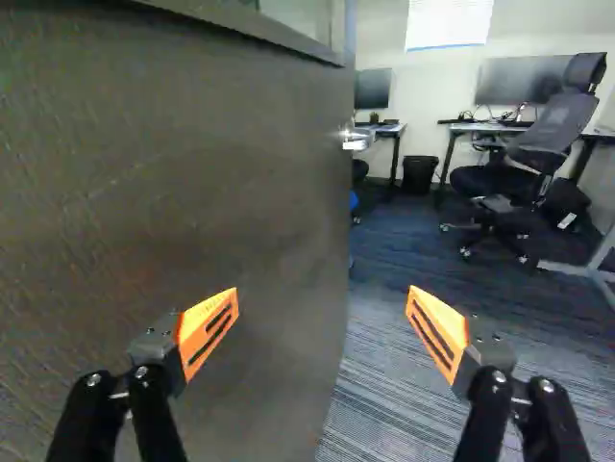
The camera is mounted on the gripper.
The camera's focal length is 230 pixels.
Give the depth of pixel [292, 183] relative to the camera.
roughly 0.34 m
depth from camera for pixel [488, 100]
roughly 2.14 m
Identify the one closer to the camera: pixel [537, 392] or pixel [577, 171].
pixel [537, 392]
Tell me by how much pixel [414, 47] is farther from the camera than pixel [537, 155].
roughly 0.93 m
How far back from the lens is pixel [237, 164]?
roughly 0.22 m
